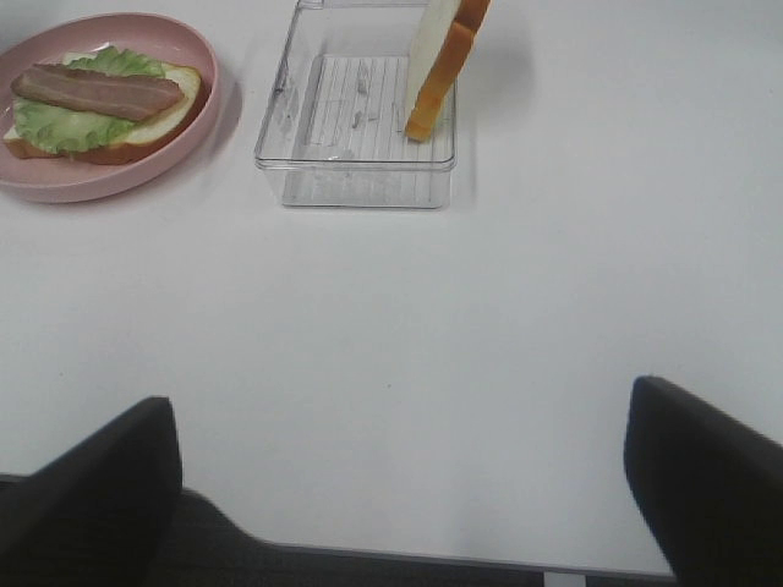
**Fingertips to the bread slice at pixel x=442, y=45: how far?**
13in

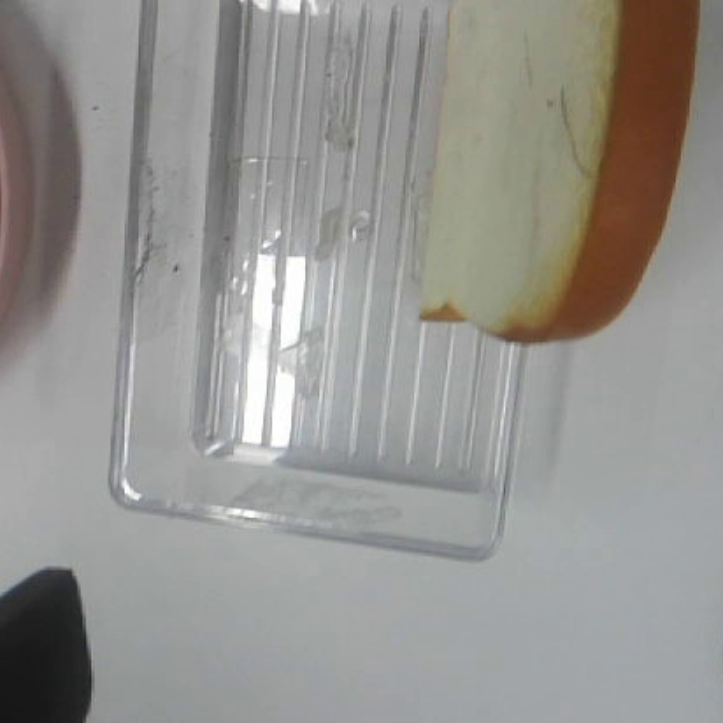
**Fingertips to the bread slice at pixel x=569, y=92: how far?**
5in

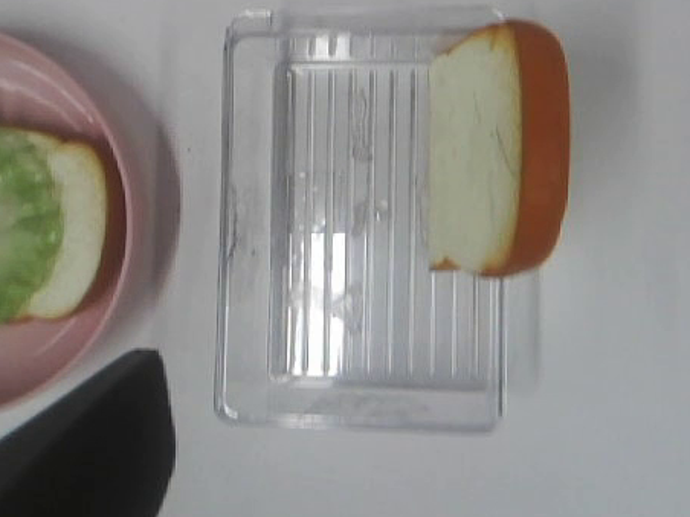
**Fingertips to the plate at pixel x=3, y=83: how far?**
15in

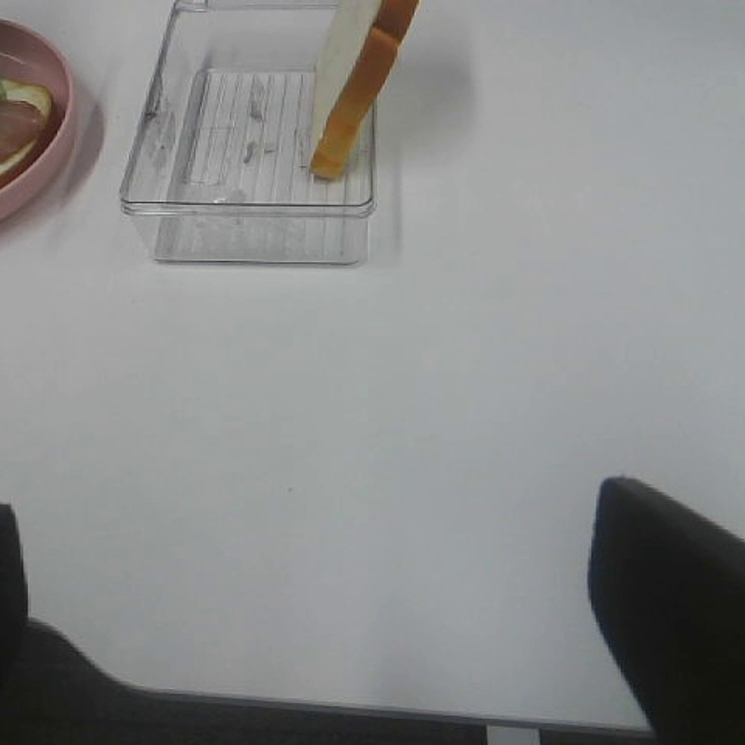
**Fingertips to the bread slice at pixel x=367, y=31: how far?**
13in

